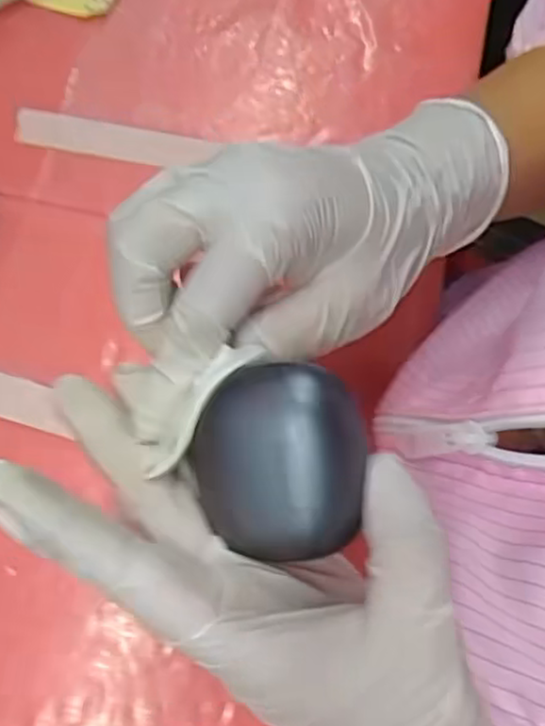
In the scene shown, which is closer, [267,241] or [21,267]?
[267,241]

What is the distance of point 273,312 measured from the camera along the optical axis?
0.21 meters

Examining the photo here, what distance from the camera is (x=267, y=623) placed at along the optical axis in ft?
0.59

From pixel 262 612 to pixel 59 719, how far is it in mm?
138

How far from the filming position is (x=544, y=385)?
197 millimetres

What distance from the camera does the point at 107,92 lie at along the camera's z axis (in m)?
0.35

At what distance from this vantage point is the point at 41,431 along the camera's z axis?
0.30 metres

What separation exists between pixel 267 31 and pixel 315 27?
2.5 centimetres

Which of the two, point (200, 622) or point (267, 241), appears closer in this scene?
point (200, 622)

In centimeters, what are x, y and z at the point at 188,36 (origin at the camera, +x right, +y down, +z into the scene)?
(-4.5, -17.3, 37.1)

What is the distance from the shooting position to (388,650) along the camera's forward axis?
0.574ft

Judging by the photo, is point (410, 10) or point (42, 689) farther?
point (410, 10)

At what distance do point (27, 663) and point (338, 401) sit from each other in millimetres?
180

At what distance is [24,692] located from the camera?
267mm

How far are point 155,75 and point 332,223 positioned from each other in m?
0.20

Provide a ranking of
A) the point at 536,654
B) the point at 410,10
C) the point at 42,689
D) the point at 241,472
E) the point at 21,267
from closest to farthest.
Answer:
the point at 536,654
the point at 241,472
the point at 42,689
the point at 21,267
the point at 410,10

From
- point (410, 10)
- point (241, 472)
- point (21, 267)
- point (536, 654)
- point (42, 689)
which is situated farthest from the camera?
point (410, 10)

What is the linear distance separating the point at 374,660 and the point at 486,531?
0.05 m

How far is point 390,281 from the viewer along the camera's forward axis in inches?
8.92

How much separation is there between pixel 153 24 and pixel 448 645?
13.14 inches

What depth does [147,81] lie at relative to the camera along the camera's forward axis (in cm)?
35.6

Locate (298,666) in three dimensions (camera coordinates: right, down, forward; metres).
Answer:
(0.007, 0.078, 0.175)

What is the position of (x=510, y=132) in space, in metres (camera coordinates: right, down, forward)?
(0.094, -0.091, 0.280)
